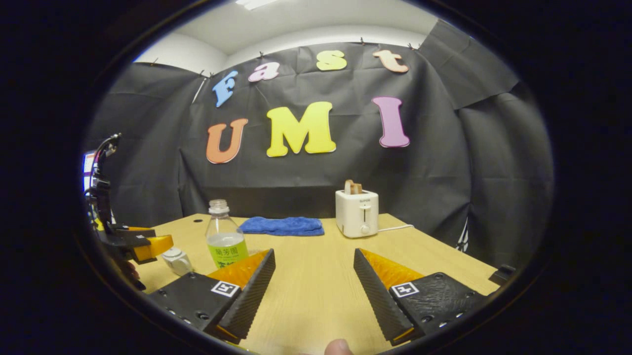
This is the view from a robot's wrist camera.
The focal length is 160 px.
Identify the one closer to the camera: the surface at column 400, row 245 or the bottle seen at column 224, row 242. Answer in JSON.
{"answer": "bottle seen at column 224, row 242"}

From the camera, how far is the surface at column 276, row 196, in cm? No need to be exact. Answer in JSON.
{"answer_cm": 79}

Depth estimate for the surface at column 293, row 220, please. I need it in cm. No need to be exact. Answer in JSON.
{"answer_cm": 69}

